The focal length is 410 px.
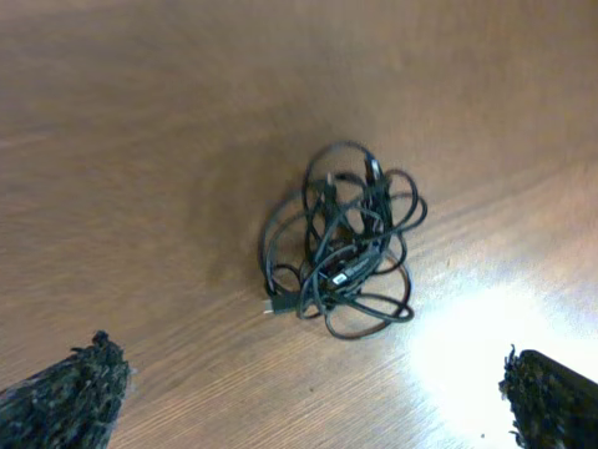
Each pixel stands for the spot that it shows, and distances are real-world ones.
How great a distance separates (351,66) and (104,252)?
25.6 centimetres

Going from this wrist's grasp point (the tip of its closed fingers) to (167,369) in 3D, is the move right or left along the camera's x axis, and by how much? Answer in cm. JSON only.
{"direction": "left", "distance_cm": 9.4}

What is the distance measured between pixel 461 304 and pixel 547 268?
0.386 ft

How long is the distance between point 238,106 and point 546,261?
33.7cm

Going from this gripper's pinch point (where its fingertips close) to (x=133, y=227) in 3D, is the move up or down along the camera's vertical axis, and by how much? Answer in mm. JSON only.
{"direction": "up", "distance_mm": 32}

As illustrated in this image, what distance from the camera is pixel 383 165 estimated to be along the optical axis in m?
0.357

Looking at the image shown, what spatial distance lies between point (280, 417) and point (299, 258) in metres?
0.117

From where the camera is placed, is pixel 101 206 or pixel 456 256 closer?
pixel 101 206

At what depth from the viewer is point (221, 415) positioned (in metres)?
0.283

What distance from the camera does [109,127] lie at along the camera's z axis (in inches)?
11.57

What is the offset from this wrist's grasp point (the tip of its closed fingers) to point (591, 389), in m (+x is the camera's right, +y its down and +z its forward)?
(0.048, -0.003, -0.025)

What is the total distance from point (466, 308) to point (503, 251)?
0.241ft

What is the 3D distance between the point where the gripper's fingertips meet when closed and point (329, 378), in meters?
0.232

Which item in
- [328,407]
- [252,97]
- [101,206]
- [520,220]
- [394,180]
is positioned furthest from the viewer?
[520,220]

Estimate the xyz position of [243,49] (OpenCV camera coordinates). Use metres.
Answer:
(-0.045, -0.144, 0.336)

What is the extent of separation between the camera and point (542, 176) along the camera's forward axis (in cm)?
41.6

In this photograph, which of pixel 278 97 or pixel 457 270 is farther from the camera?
pixel 457 270

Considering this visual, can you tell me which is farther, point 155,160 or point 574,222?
point 574,222

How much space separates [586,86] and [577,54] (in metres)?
0.043

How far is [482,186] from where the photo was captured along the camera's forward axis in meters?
0.388

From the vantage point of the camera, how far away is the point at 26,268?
0.869 feet

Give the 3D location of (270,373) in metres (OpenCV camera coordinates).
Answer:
(-0.020, 0.109, 0.298)

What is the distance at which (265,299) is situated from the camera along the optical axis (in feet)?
1.003

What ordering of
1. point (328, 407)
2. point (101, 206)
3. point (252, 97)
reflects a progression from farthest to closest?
point (252, 97), point (328, 407), point (101, 206)

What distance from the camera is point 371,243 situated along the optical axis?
27.1 centimetres

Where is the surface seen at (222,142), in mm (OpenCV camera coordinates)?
(-59, -63, 317)

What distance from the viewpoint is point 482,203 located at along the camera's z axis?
38.4 cm
